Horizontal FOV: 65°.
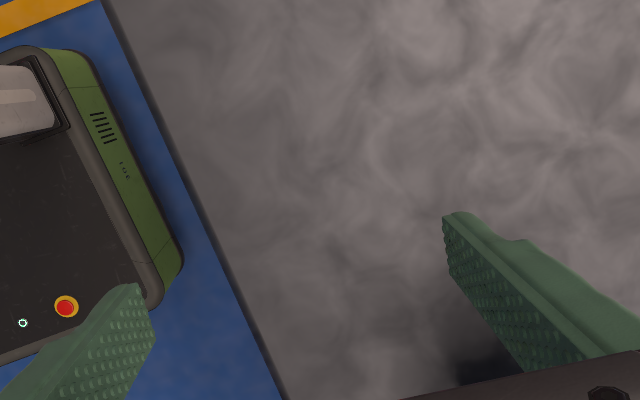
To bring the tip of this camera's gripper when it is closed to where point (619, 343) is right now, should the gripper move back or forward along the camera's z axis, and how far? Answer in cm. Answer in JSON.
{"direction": "back", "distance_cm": 9.4}

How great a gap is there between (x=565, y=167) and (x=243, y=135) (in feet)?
0.94

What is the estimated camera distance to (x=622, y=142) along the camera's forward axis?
445 millimetres

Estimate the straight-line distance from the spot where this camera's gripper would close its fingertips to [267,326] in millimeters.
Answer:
307

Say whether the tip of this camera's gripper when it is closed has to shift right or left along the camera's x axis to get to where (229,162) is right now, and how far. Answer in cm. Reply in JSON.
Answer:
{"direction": "left", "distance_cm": 7.0}

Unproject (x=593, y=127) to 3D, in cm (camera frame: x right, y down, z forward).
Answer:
(24.0, -6.4, 44.1)

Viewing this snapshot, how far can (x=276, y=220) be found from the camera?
44.9 centimetres

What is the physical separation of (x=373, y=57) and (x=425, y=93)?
5.4 cm

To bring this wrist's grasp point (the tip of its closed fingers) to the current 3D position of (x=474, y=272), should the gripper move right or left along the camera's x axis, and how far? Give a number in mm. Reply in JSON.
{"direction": "right", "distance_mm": 55}

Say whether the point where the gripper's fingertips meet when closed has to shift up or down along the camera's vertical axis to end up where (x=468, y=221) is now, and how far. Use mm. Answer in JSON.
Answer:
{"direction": "up", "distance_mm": 22}

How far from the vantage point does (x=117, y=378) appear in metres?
0.15

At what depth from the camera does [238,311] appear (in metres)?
1.33

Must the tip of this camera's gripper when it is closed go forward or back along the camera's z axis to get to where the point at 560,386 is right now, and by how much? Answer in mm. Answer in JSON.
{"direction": "back", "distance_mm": 116}

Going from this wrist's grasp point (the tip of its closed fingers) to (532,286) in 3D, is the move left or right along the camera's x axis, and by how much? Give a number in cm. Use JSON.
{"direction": "right", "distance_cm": 5.8}

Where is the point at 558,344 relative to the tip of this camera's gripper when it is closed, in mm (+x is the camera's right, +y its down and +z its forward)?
(56, 0, -83)

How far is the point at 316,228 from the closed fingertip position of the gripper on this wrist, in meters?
0.27

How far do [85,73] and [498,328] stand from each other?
1.10 metres

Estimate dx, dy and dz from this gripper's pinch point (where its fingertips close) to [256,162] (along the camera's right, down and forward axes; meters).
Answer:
(-0.046, -0.061, 0.253)

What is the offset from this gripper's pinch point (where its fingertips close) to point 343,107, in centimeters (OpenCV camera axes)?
(2.9, -10.8, 24.4)

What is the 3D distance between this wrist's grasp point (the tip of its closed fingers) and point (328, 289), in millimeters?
290
